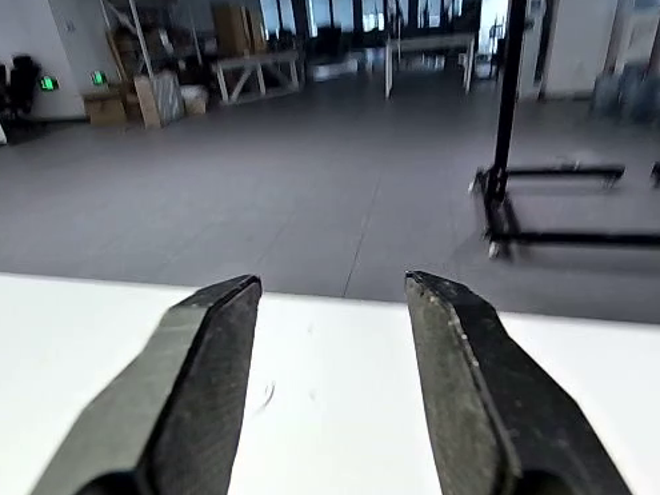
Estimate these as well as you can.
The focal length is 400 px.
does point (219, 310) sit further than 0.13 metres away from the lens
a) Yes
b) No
b
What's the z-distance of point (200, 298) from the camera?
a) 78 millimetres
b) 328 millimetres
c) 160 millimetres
a
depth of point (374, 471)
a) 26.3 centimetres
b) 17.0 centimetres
a
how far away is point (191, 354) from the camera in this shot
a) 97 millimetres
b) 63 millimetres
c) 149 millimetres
b
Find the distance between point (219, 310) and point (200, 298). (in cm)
0.7 centimetres.
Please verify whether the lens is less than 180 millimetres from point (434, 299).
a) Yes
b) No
a
